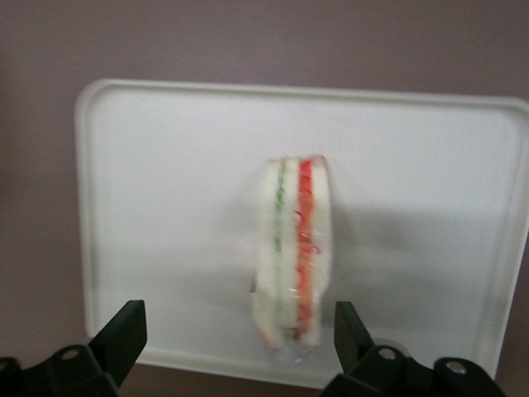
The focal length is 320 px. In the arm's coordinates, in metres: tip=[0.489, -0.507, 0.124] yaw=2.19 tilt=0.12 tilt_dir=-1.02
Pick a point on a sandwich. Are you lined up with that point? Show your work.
Sandwich: at (291, 252)
Spot straight below the gripper: (258, 266)
Offset right in the picture ~ 0.023 m
Offset up in the picture ~ 0.010 m
Picture right, in the arm's axes = (cos(yaw), sin(yaw)) = (cos(2.19), sin(2.19)) = (-0.580, 0.814)
Picture up, in the arm's axes = (-sin(yaw), cos(yaw)) = (-0.814, -0.580)
Move = offset right * picture right + offset up * picture up = 0.023 * (-0.580, 0.814) + 0.010 * (-0.814, -0.580) = (-0.021, 0.013) m
Goal = tip + move = (0.489, -0.507) + (-0.021, 0.013) = (0.468, -0.494) m
Length of the move = sqrt((-0.021)**2 + 0.013**2) = 0.025 m
Lined up (within 0.02 m)? 0.025 >= 0.02, so no
